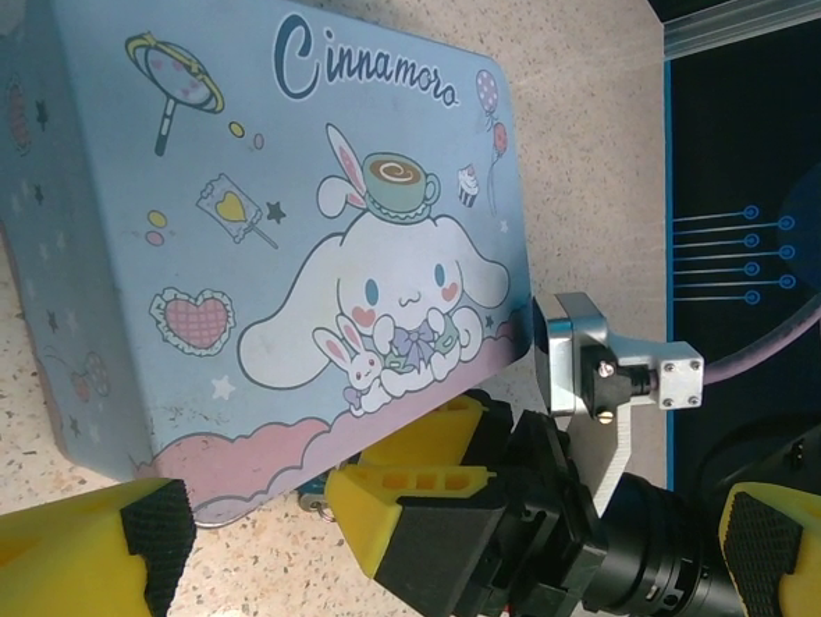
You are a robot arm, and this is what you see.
How far in front of the tool tip does the pale lavender cartoon-printed tin located at x=265, y=230 sit along the gripper's axis, ignoring sideways offset, in millimetres? No need to be exact.
Answer:
About 64 millimeters along the axis.
Is the pale lavender cartoon-printed tin located at x=265, y=230 sitting left or right of the fingertips?
Answer:
Left for the pale lavender cartoon-printed tin located at x=265, y=230.
